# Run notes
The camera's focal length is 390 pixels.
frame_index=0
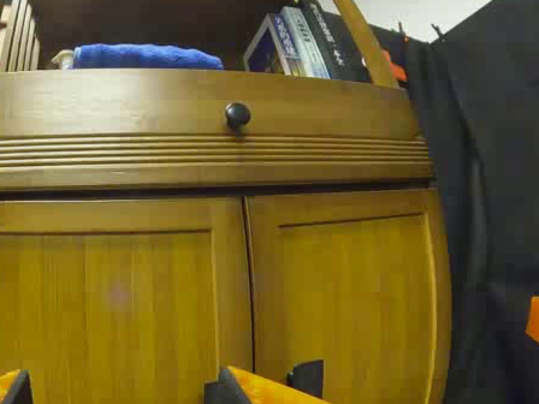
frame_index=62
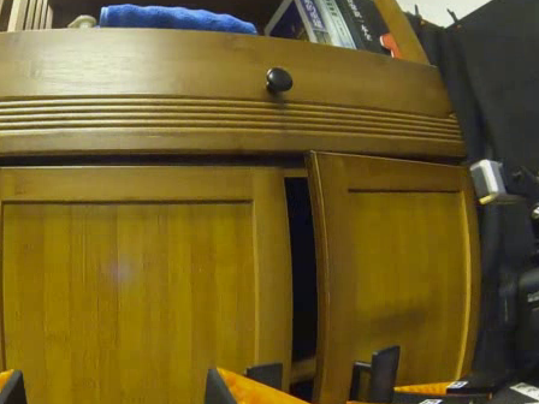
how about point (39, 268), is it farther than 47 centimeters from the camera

no

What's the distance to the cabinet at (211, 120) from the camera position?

31.6 centimeters

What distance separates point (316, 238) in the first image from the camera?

38.6 centimeters

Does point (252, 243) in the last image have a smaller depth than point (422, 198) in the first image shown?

yes

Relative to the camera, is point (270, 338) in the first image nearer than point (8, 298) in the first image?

no

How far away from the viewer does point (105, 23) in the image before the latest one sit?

66.3 centimeters

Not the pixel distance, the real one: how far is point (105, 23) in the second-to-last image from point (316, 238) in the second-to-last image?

64.9 centimeters

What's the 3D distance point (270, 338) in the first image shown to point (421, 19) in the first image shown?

162.2 centimeters

